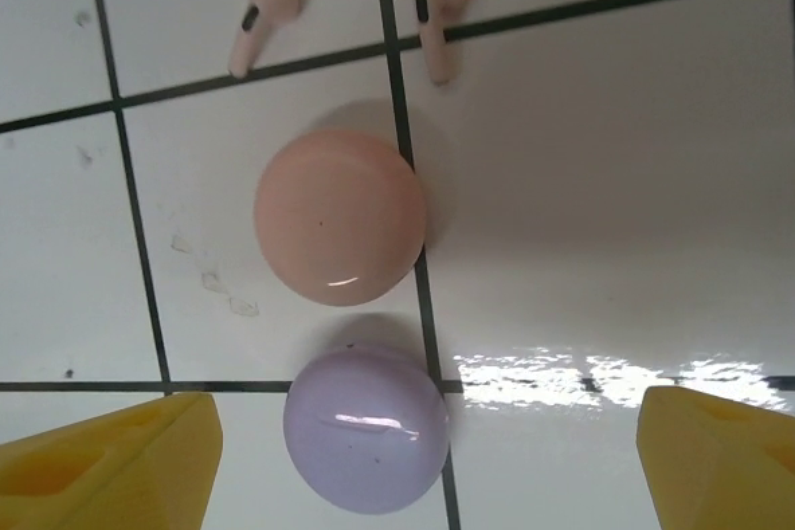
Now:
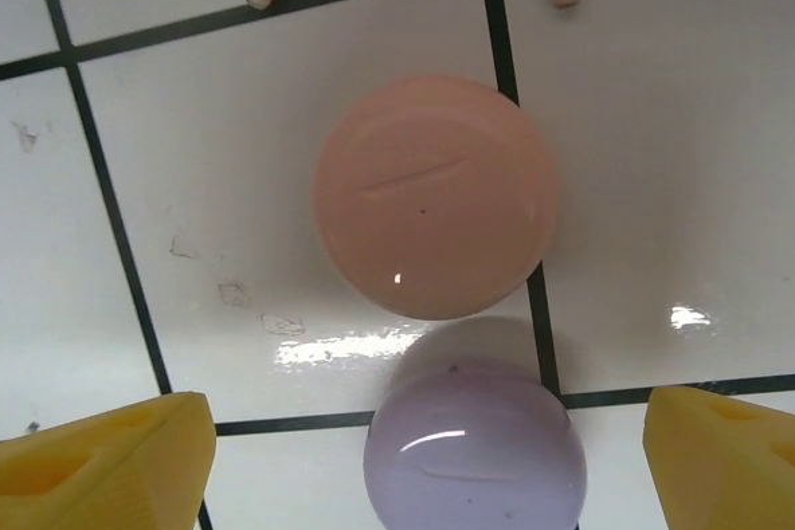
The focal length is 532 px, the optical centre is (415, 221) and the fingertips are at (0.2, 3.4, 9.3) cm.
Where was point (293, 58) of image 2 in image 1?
[260, 112]
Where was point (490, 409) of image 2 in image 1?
[373, 379]
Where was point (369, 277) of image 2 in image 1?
[290, 274]
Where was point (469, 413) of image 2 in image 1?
[358, 381]
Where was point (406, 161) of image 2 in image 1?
[313, 190]
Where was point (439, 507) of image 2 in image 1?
[333, 454]
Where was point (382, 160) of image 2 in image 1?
[298, 189]
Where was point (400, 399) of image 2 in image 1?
[311, 368]
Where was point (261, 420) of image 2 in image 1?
[223, 381]
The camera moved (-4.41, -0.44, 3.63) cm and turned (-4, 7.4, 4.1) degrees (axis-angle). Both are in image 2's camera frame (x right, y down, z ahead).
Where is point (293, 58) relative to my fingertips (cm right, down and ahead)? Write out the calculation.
Same point in image 1: (260, 112)
Lens distortion: small
Without the rotation = (260, 112) rotated by (4, -7.4, -4.1) degrees = (169, 81)
Disparity in x = 169 - 293 = -124 px
Pixels from centre = 169 - 415 = -246 px
Depth = (focal length × move right - pixels from centre × move ahead) / disparity = (532 × (-4.41) - (-246) × 3.63) / (-124) = (-2346.12 - (-892.98)) / (-124) = -1453.14 / (-124) = 11.7 cm
Right of the camera = (x - centre x) × depth / focal length = (293 - 415) × 11.7 / 532 = -2.7 cm
Down from the camera = (y - centre y) × depth / focal length = (58 - 221) × 11.7 / 532 = -3.6 cm
Offset = (right, down, depth) - fingertips = (-2.7, -3.6, 11.7) - (0.2, 3.4, 9.3) = (-2.9, -7.0, 2.4) cm
Is that point where the fingertips would close? no
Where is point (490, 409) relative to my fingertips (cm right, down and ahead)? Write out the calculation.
Same point in image 1: (373, 379)
Lens distortion: small
Without the rotation = (373, 379) rotated by (4, -7.4, -4.1) degrees = (314, 347)
Disparity in x = 314 - 490 = -176 px
Pixels from centre = 314 - 415 = -101 px
Depth = (focal length × move right - pixels from centre × move ahead) / disparity = (532 × (-4.41) - (-101) × 3.63) / (-176) = (-2346.12 - (-366.63)) / (-176) = -1979.49 / (-176) = 11.2 cm
Right of the camera = (x - centre x) × depth / focal length = (490 - 415) × 11.2 / 532 = 1.6 cm
Down from the camera = (y - centre y) × depth / focal length = (409 - 221) × 11.2 / 532 = 4.0 cm
Offset = (right, down, depth) - fingertips = (1.6, 4.0, 11.2) - (0.2, 3.4, 9.3) = (1.4, 0.6, 1.9) cm
Is that point where the fingertips would close? maybe
